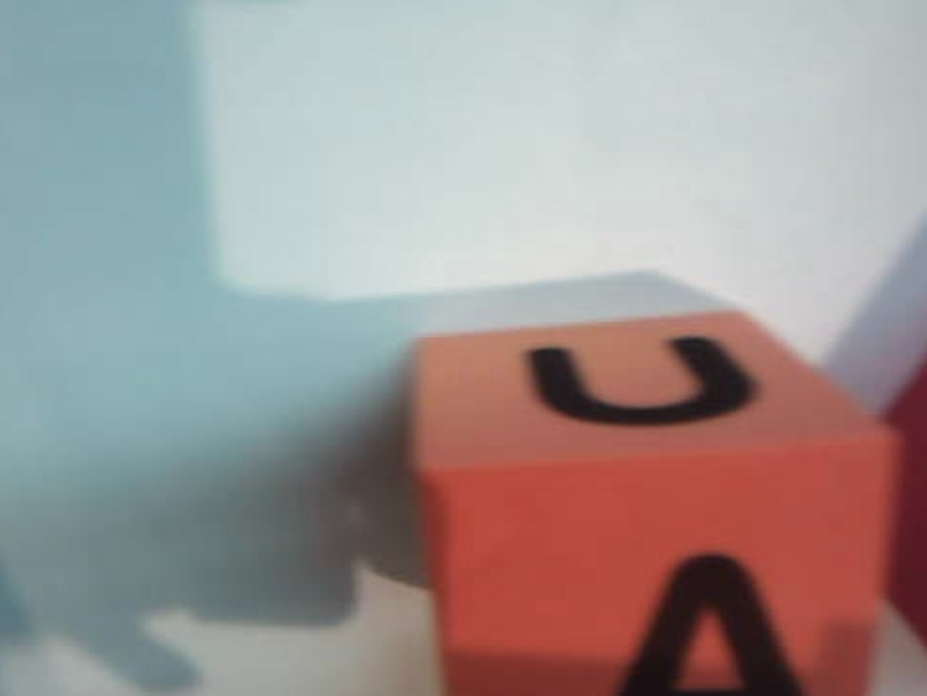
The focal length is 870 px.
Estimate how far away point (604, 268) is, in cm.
13.8
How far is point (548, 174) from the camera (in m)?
0.133
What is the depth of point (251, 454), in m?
0.155
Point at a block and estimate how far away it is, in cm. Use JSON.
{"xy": [662, 498], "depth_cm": 9.8}
